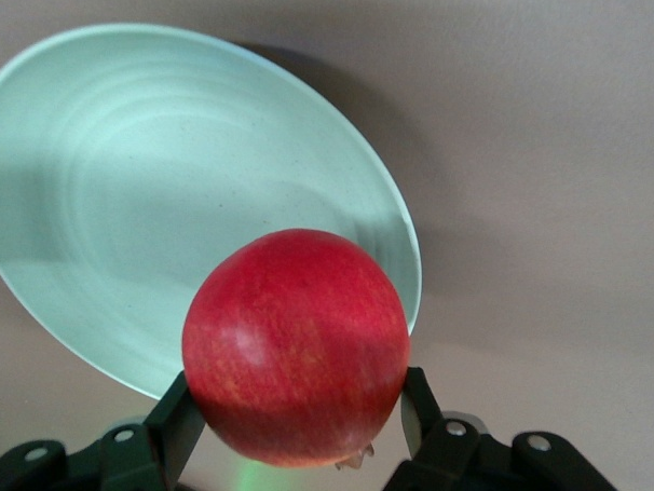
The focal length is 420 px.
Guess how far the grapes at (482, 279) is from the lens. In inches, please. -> No grapes visible
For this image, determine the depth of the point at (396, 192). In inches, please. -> 6.6
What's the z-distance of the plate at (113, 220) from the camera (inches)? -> 8.6
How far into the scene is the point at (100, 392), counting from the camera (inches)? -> 12.5
